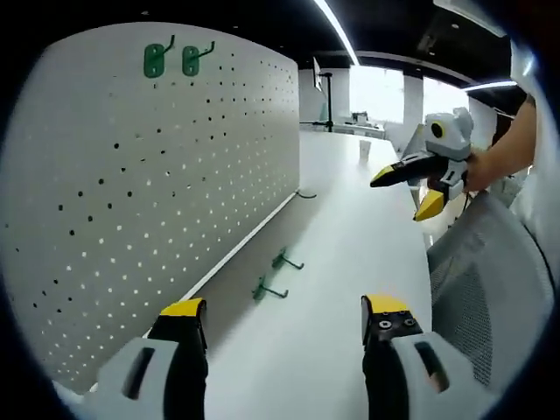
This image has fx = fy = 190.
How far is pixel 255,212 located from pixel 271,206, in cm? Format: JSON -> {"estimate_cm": 6.1}
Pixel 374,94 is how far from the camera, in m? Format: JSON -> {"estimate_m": 3.931}
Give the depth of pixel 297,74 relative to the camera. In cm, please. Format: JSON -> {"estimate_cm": 36.9}
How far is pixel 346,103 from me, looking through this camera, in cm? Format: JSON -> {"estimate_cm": 434.4}
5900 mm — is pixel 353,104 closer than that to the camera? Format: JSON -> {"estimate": true}
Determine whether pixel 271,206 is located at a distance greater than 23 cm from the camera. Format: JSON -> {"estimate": true}
